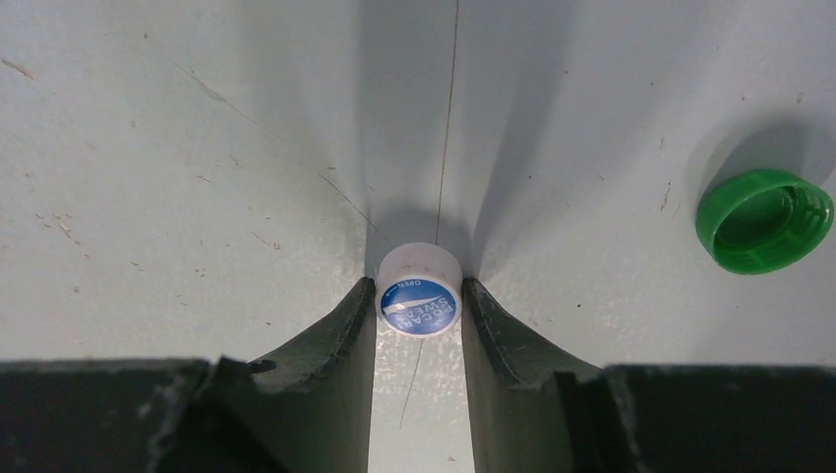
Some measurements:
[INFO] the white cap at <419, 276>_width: 2.6 cm
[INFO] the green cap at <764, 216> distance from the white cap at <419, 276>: 10.4 cm
